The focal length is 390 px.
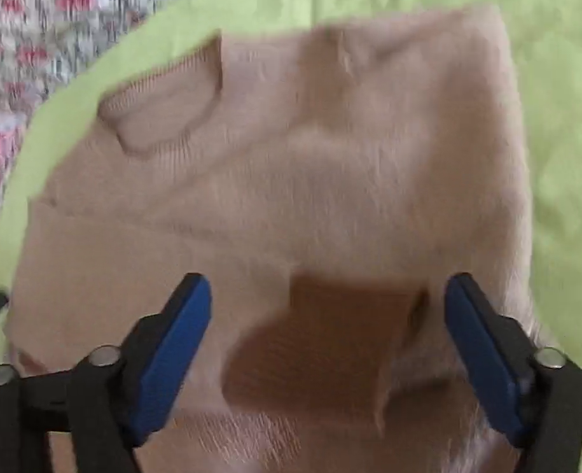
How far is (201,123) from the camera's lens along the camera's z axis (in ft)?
0.908

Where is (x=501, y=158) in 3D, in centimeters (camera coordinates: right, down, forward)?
(8.0, -2.8, 13.3)

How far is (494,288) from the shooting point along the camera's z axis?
0.113 metres

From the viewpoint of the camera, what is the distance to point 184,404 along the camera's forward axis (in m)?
0.192

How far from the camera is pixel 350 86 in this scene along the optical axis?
0.200 meters

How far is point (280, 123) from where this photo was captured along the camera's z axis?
0.229 metres

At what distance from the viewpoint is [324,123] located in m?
0.206

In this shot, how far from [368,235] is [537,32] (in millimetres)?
135

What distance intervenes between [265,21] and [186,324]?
0.865 feet

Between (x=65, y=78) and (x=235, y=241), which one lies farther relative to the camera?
(x=65, y=78)

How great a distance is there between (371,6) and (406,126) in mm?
114

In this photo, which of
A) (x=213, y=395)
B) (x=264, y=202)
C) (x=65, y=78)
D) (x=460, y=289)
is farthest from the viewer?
(x=65, y=78)

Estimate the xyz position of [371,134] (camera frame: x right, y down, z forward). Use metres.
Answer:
(0.039, -0.049, 0.183)

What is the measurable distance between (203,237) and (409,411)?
0.483ft

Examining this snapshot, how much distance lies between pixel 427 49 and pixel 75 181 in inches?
12.48

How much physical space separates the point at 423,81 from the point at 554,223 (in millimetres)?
91

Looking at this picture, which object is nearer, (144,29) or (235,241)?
(235,241)

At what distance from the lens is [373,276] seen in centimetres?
15.5

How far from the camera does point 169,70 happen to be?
30.6 cm

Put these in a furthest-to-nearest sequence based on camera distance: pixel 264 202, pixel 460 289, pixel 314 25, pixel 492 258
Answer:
pixel 314 25 > pixel 264 202 > pixel 492 258 > pixel 460 289

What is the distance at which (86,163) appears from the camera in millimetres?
334

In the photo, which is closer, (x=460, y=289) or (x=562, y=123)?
(x=460, y=289)

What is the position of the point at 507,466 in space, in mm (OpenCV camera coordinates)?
(62, 73, 91)
